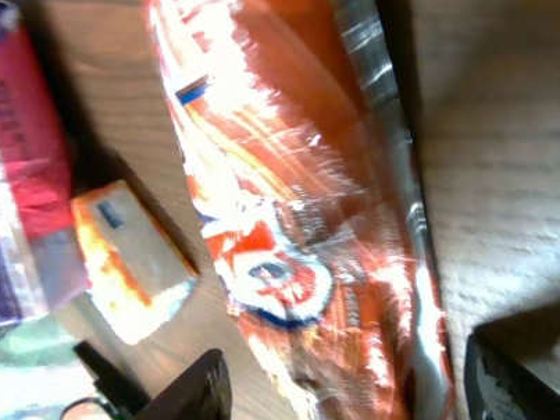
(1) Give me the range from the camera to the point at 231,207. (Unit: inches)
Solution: 3.4 inches
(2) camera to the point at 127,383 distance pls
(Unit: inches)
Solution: 22.3 inches
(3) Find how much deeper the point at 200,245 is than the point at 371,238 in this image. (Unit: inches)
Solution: 3.6 inches
